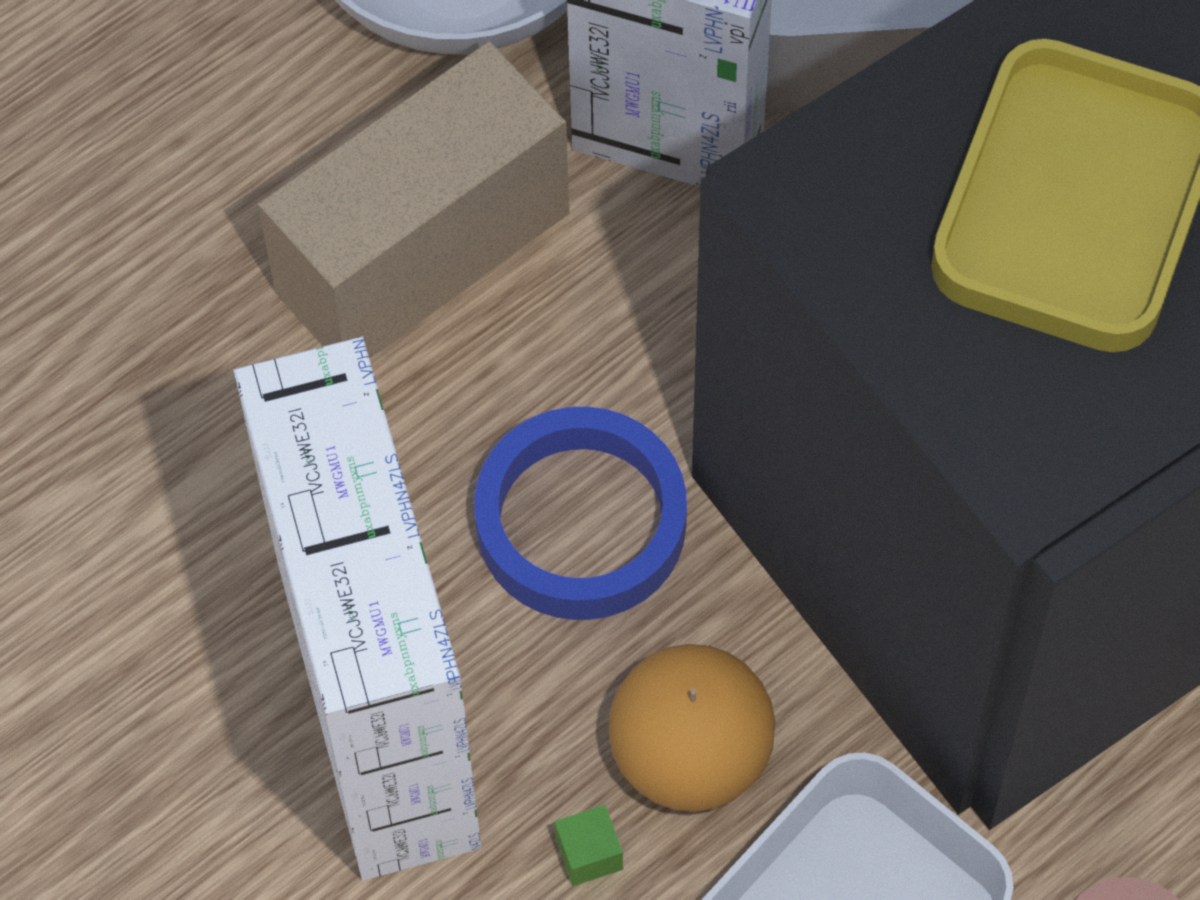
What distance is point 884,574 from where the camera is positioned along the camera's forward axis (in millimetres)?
1528

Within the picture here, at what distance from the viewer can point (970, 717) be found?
153.5cm

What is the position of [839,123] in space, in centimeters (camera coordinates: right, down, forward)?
(9.6, -13.1, 145.9)

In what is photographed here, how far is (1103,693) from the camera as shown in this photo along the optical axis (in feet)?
5.102

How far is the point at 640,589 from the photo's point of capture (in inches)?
65.53

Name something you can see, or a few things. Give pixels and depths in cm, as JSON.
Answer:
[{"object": "block", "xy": [589, 845], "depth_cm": 160.5}]

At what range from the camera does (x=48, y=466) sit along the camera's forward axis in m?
1.712

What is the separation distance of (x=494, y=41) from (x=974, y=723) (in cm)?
43.1

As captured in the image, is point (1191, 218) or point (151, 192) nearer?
point (1191, 218)

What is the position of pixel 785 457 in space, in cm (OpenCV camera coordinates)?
(8.0, 0.3, 155.8)

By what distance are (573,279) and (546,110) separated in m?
0.100

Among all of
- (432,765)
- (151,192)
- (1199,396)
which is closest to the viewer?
(1199,396)

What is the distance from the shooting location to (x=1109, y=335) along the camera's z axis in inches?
55.20

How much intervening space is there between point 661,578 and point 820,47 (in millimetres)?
270

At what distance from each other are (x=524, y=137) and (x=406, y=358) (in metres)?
0.128

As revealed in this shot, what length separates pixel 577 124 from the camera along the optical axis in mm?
1755

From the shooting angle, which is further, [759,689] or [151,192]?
[151,192]

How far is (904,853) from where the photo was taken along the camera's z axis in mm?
1623
